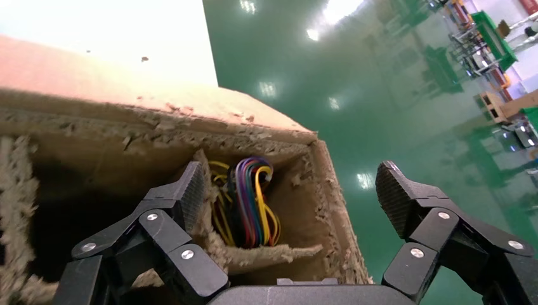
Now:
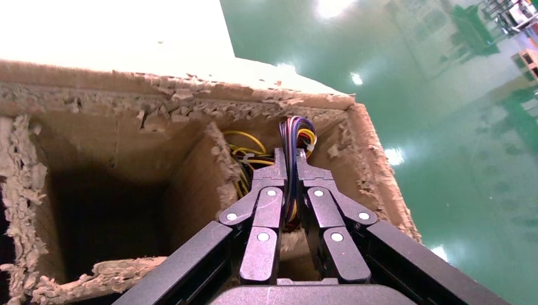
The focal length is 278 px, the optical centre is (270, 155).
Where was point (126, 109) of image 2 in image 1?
[114, 135]
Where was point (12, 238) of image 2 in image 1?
[4, 246]
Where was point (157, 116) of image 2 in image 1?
[141, 142]
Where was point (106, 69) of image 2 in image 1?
[101, 101]
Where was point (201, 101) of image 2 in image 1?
[181, 132]
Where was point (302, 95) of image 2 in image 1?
[271, 131]
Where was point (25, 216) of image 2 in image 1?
[18, 226]
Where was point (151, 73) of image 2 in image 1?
[139, 106]
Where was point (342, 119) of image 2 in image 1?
[305, 153]
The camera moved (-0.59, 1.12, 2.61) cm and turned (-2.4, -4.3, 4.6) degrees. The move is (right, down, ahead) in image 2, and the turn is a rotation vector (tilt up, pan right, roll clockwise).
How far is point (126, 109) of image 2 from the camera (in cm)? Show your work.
Same point in image 1: (114, 135)
Lens distortion: small
With the camera's turn undone = (114, 135) rotated by (2.4, 4.3, -4.6) degrees = (138, 136)
Shift in y = 136 - 109 = 27 px
Pixels from centre = 136 - 155 = -19 px
Depth = (focal length * move down - pixels from centre * move ahead) / shift = (278 * 1.12 - (-19) * 2.61) / 27 = (311.36 - (-49.59)) / 27 = 360.95 / 27 = 13.4 cm
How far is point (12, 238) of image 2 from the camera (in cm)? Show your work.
Same point in image 1: (4, 246)
Lens distortion: small
With the camera's turn undone = (4, 246) rotated by (2.4, 4.3, -4.6) degrees = (51, 247)
Shift in x = 51 - 12 = 39 px
Pixels from centre = 51 - 270 = -219 px
Depth = (focal length * move right - pixels from centre * move ahead) / shift = (278 * (-0.59) - (-219) * 2.61) / 39 = (-164.02 - (-571.59)) / 39 = 407.57 / 39 = 10.5 cm
